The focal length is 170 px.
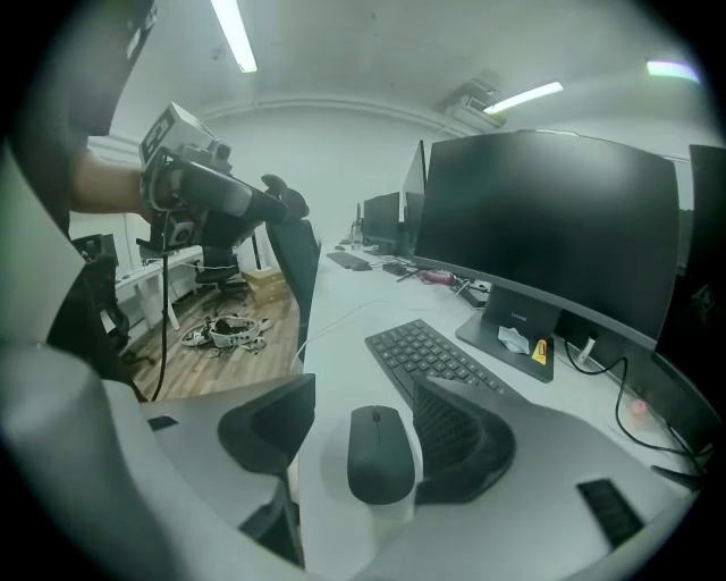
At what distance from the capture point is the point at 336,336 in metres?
0.336

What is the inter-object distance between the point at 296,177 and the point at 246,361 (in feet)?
8.180

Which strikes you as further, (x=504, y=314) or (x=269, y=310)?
(x=269, y=310)

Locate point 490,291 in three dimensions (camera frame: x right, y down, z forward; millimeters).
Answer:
(312, 0, 365)

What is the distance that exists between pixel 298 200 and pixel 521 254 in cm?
81.0

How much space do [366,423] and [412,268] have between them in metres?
0.761

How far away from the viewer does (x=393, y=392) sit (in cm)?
21.5

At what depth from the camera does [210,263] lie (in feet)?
5.663

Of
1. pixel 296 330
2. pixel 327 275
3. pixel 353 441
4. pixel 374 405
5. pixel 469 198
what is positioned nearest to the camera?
pixel 353 441

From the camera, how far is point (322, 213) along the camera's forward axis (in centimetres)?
245.7

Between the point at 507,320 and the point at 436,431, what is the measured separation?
0.397 m

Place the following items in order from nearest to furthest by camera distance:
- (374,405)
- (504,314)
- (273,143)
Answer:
(374,405) → (504,314) → (273,143)

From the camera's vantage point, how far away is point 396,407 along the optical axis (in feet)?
0.628

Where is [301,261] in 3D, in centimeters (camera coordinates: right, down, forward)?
(-23.2, -11.0, 60.9)

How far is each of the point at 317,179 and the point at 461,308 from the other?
2.700m

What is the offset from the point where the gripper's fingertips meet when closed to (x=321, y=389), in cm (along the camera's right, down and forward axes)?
(-5.2, 8.5, 11.1)

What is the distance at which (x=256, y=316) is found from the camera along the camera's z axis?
5.904 ft

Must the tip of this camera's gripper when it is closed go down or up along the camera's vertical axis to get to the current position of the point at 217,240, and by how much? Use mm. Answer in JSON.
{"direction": "up", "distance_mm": 112}

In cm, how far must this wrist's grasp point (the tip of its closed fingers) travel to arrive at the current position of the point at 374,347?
19.0

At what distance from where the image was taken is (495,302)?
1.173ft

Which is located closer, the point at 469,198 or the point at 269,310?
the point at 469,198

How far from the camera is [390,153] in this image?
235.0 centimetres

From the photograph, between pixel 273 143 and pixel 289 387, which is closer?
pixel 289 387

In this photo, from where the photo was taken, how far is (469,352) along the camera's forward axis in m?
0.288

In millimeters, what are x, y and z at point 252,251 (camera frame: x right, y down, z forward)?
(-1696, -606, 2307)

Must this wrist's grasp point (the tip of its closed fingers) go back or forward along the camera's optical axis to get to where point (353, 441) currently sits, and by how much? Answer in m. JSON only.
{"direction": "forward", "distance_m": 0.033}

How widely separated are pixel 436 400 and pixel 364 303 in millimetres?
400
